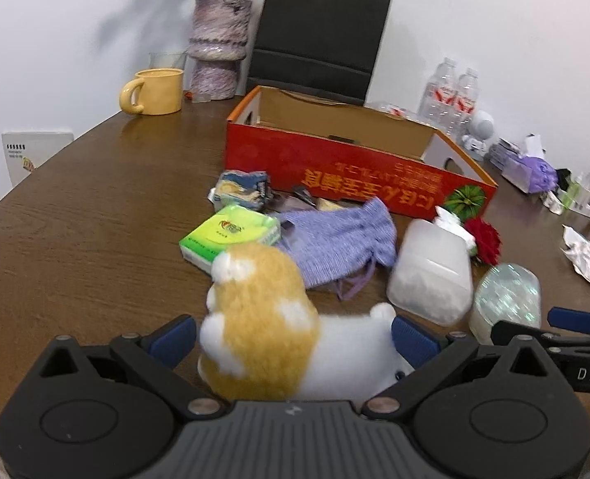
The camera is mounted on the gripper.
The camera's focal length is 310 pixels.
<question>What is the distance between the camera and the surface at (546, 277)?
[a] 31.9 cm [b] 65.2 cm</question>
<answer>[a] 31.9 cm</answer>
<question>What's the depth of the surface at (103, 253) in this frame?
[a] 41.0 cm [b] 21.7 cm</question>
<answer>[b] 21.7 cm</answer>
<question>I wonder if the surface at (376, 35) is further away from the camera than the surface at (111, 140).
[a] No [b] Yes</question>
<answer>[b] Yes</answer>
